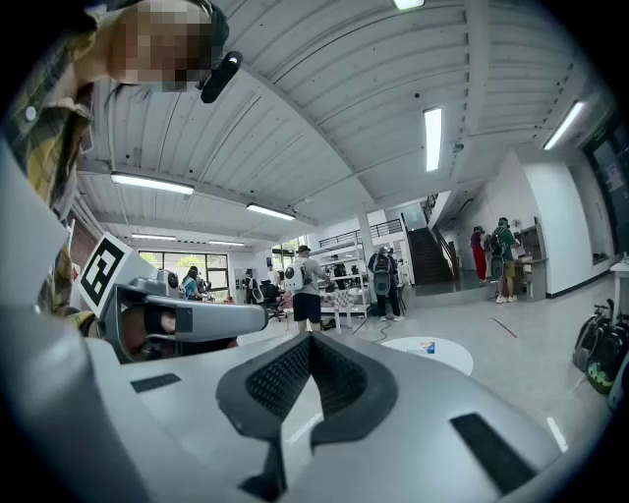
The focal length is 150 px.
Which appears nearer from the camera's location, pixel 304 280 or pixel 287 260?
pixel 304 280

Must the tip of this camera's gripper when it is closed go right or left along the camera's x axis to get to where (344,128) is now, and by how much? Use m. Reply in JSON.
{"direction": "right", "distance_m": 0.388}

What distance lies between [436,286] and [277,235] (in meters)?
5.35

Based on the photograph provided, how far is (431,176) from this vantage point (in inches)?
98.05

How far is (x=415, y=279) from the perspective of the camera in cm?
468.6

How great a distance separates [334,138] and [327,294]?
2.39 metres

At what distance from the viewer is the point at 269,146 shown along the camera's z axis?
1.68 metres

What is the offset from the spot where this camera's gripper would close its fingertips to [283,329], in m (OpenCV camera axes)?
(-0.678, 1.528, 2.989)

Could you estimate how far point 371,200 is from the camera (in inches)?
133.56

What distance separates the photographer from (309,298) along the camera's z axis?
2288 millimetres

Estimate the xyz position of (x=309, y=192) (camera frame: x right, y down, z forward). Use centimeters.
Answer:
(-11.2, -140.2, 297.8)

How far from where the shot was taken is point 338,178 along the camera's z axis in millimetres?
2602

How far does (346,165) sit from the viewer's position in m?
2.03

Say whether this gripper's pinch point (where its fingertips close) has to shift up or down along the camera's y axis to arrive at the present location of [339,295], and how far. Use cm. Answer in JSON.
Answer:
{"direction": "down", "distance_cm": 59.0}

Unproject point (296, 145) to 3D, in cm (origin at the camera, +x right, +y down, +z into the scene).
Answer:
(-24.6, -153.9, 174.1)

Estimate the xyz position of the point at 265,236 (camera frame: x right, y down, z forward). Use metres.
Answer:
(-1.656, -0.759, 4.911)

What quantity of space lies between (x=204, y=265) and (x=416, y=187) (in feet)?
22.47

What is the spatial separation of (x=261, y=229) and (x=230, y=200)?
213.0 cm

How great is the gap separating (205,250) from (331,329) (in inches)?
194.06

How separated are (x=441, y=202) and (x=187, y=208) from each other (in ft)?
21.77

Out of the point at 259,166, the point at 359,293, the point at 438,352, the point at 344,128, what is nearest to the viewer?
the point at 438,352

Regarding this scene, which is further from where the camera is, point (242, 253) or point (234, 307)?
point (242, 253)

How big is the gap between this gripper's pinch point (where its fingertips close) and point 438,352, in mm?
810

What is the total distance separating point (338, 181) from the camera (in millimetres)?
2652

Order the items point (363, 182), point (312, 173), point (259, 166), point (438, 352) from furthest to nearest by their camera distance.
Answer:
point (363, 182) > point (312, 173) > point (259, 166) > point (438, 352)

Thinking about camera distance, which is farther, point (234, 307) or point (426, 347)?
point (426, 347)

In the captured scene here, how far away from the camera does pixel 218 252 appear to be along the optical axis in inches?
194.60
